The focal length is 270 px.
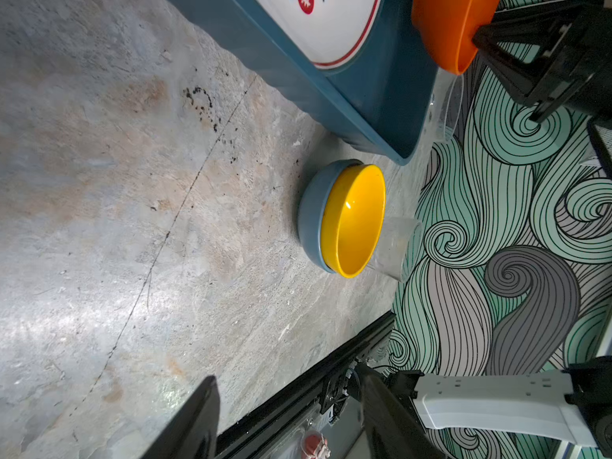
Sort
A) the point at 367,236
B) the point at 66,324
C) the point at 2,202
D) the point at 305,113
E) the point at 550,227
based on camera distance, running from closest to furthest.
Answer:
1. the point at 2,202
2. the point at 66,324
3. the point at 305,113
4. the point at 367,236
5. the point at 550,227

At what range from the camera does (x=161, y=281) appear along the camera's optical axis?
0.18 meters

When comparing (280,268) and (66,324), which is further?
(280,268)

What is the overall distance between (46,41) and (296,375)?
0.39 meters

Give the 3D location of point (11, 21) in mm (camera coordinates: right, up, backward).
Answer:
(-119, 79, -103)

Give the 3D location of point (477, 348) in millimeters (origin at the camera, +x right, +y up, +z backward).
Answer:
(435, -284, -696)

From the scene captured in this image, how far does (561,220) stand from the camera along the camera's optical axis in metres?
0.62

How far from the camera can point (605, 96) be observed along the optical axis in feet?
0.79

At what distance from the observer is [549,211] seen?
632 millimetres

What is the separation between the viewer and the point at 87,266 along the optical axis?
5.53 inches

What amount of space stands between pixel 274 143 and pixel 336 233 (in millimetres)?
94

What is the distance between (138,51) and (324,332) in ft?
1.27

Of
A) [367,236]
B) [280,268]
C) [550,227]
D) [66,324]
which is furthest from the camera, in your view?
[550,227]

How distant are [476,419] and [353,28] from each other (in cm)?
45.0

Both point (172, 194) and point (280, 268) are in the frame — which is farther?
point (280, 268)

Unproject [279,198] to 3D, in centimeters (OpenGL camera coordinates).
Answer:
(-2.7, 2.8, -26.1)

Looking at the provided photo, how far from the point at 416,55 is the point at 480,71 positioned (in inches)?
19.70

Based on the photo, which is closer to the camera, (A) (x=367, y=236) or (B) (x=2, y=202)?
(B) (x=2, y=202)

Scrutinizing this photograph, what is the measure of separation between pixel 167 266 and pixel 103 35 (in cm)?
12.5

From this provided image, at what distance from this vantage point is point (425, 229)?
76.5cm

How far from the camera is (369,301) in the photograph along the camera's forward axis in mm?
563

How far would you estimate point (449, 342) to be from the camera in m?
0.73

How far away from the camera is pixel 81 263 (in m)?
0.14
